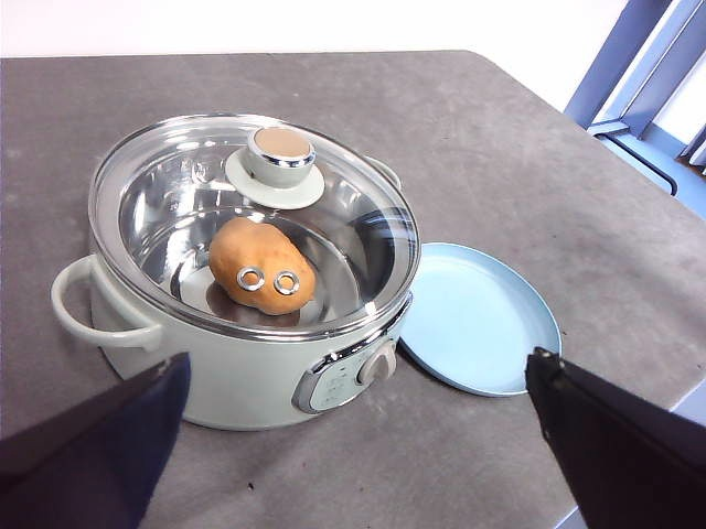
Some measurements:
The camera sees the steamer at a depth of thirty-two centimetres.
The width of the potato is nine centimetres.
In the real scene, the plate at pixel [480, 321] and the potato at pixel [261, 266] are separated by twenty-seven centimetres, point to point.
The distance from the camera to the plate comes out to fifty-five centimetres.
